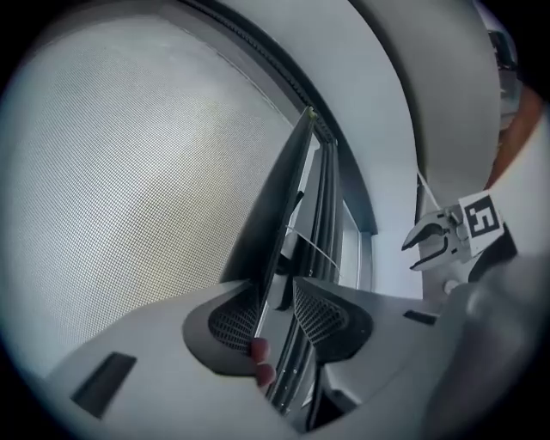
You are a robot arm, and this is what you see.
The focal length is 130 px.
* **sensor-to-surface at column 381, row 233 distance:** 72 centimetres
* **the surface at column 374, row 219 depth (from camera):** 65 centimetres
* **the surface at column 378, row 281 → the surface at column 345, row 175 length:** 63 centimetres
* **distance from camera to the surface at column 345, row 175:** 48 centimetres
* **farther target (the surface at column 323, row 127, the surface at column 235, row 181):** the surface at column 323, row 127
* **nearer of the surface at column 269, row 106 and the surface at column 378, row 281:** the surface at column 269, row 106
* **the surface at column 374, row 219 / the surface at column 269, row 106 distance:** 77 centimetres
